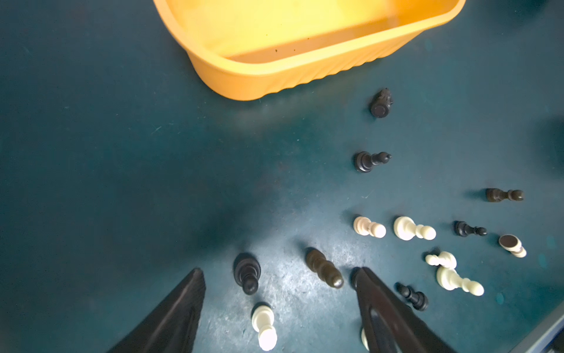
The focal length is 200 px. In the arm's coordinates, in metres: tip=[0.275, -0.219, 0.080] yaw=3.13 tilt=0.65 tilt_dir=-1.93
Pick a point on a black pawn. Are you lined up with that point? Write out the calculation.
Black pawn: at (416, 297)
Spot straight below the gripper: (258, 250)
Gap right in the image ≈ 0.146 m
Gap up in the image ≈ -0.046 m
Image right, in the arm's axes = (cos(yaw), sin(yaw)) = (cos(3.13), sin(3.13)) = (-1.000, 0.012)
Image up, in the arm's axes = (-sin(yaw), cos(yaw)) = (-0.012, -1.000)
Move = gap right · image right + gap up · image up = 0.146 · (-1.000, 0.012) + (-0.046) · (-0.012, -1.000) = (-0.145, 0.048) m
Goal = tip + move = (0.275, -0.219) + (-0.145, 0.048) = (0.130, -0.171) m
Distance to move = √((-0.145)² + 0.048²) = 0.153 m
Lined up (within 0.02 m)? 0.153 ≥ 0.02, so no
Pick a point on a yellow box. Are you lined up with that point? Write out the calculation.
Yellow box: at (259, 47)
Spot straight below the gripper: (258, 250)
Gap right in the image ≈ -0.001 m
Gap up in the image ≈ 0.164 m
Image right, in the arm's axes = (cos(yaw), sin(yaw)) = (cos(3.13), sin(3.13)) = (-1.000, 0.012)
Image up, in the arm's axes = (-sin(yaw), cos(yaw)) = (-0.012, -1.000)
Move = gap right · image right + gap up · image up = -0.001 · (-1.000, 0.012) + 0.164 · (-0.012, -1.000) = (-0.001, -0.164) m
Goal = tip + move = (0.275, -0.219) + (-0.001, -0.164) = (0.274, -0.383) m
Distance to move = √((-0.001)² + (-0.164)²) = 0.164 m
Lined up (within 0.02 m)? 0.164 ≥ 0.02, so no
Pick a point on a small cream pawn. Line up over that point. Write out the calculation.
Small cream pawn: at (365, 227)
Spot straight below the gripper: (258, 250)
Gap right in the image ≈ 0.093 m
Gap up in the image ≈ 0.015 m
Image right, in the arm's axes = (cos(yaw), sin(yaw)) = (cos(3.13), sin(3.13)) = (-1.000, 0.012)
Image up, in the arm's axes = (-sin(yaw), cos(yaw)) = (-0.012, -1.000)
Move = gap right · image right + gap up · image up = 0.093 · (-1.000, 0.012) + 0.015 · (-0.012, -1.000) = (-0.093, -0.014) m
Goal = tip + move = (0.275, -0.219) + (-0.093, -0.014) = (0.182, -0.233) m
Distance to move = √((-0.093)² + (-0.014)²) = 0.094 m
Lined up already (within 0.02 m)? 0.094 ≥ 0.02, so no
